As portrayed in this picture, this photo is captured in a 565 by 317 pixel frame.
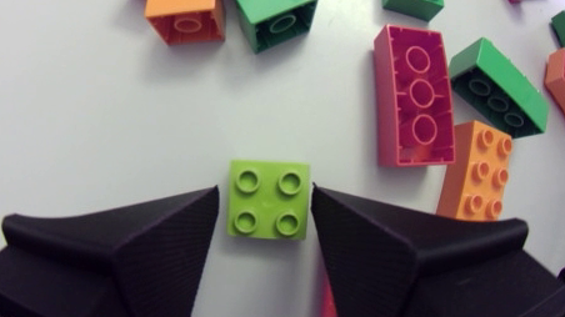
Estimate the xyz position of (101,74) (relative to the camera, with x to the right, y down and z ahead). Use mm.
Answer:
(-98, -43, 127)

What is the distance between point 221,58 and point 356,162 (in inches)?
3.24

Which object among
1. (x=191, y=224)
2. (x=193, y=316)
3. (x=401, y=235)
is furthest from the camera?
(x=193, y=316)

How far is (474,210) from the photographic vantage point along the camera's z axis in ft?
0.36

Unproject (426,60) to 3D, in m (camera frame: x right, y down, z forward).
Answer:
(0.067, -0.042, 0.113)

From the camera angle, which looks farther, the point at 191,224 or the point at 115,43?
the point at 115,43

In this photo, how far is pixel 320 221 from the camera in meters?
0.13

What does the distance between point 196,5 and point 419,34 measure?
10.1 cm

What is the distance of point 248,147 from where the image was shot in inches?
5.08

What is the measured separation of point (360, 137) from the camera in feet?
0.43

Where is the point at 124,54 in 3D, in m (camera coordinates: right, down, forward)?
(-0.085, -0.054, 0.128)

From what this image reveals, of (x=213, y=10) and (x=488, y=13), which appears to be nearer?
(x=213, y=10)

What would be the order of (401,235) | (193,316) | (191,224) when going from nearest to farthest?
(401,235) < (191,224) < (193,316)

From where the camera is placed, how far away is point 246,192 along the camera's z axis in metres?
0.11

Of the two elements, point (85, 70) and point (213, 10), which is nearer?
point (213, 10)

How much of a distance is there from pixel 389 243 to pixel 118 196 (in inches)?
4.87

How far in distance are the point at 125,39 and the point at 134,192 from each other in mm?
83

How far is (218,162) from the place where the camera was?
12.8cm

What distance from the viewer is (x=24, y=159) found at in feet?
0.40

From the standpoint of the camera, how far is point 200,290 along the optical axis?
126 mm

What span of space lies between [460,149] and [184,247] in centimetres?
13.2

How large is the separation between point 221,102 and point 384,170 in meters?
0.08

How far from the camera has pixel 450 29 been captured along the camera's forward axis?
0.14 m
